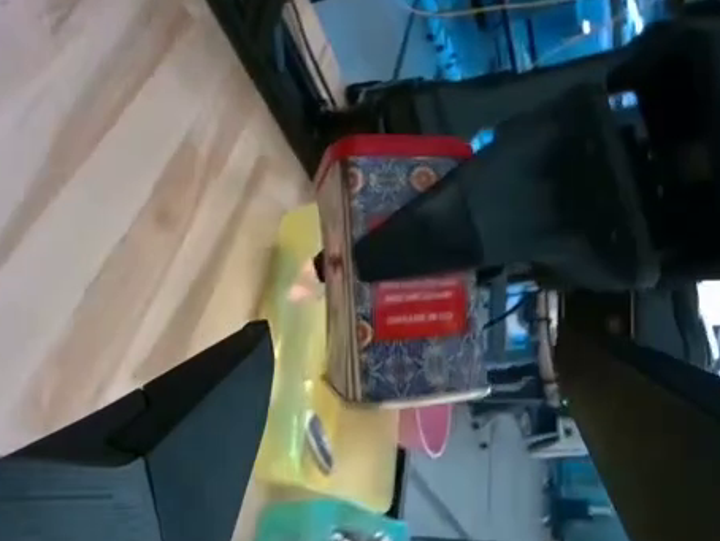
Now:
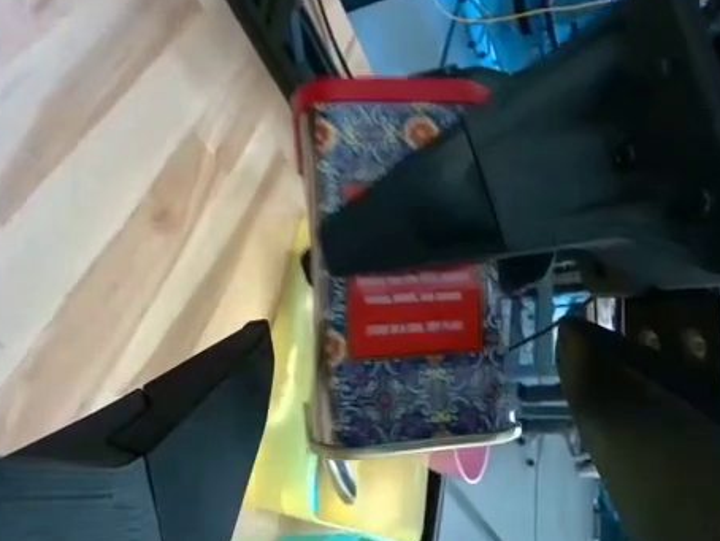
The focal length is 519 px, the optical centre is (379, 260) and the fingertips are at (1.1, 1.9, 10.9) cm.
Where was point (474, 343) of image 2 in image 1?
[460, 328]
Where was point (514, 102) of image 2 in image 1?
[490, 163]
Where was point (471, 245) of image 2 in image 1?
[461, 260]
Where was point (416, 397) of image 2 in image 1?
[420, 366]
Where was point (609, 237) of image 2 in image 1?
[553, 255]
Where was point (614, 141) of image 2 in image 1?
[556, 192]
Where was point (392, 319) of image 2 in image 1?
[404, 312]
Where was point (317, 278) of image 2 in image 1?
[346, 282]
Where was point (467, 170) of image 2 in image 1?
[458, 209]
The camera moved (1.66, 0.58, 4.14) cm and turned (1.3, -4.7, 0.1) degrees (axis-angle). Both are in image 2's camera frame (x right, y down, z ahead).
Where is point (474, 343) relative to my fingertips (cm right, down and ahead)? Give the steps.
In image 1: (460, 328)
Lens distortion: small
With the camera's turn undone = (460, 328) rotated by (-1.3, 4.7, -0.1) degrees = (505, 341)
Disparity in x = 505 - 474 = 31 px
Pixels from centre = 505 - 379 = 126 px
Depth = (focal length * move right - pixels from centre * move ahead) / disparity = (519 * 1.66 - 126 * 4.14) / 31 = (861.54 - 521.64) / 31 = 339.9 / 31 = 11.0 cm
Right of the camera = (x - centre x) * depth / focal length = (474 - 379) * 11.0 / 519 = 2.0 cm
Down from the camera = (y - centre y) * depth / focal length = (343 - 260) * 11.0 / 519 = 1.8 cm
From the fingertips = (right, down, depth) - fingertips = (2.0, 1.8, 11.0) - (1.1, 1.9, 10.9) = (0.9, -0.1, 0.1) cm
Would the fingertips close on that exact spot? yes
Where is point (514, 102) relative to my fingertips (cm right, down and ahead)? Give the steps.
In image 1: (490, 163)
Lens distortion: small
With the camera's turn undone = (490, 163) rotated by (-1.3, 4.7, -0.1) degrees = (535, 173)
Disparity in y = 173 - 102 = 71 px
Pixels from centre = 173 - 260 = -87 px
Depth = (focal length * move down - pixels from centre * move ahead) / disparity = (519 * 0.58 - (-87) * 4.14) / 71 = (301.02 - (-360.18)) / 71 = 661.2 / 71 = 9.3 cm
Right of the camera = (x - centre x) * depth / focal length = (514 - 379) * 9.3 / 519 = 2.4 cm
Down from the camera = (y - centre y) * depth / focal length = (102 - 260) * 9.3 / 519 = -2.8 cm
From the fingertips = (right, down, depth) - fingertips = (2.4, -2.8, 9.3) - (1.1, 1.9, 10.9) = (1.3, -4.7, -1.6) cm
Would the fingertips close on that exact spot? no
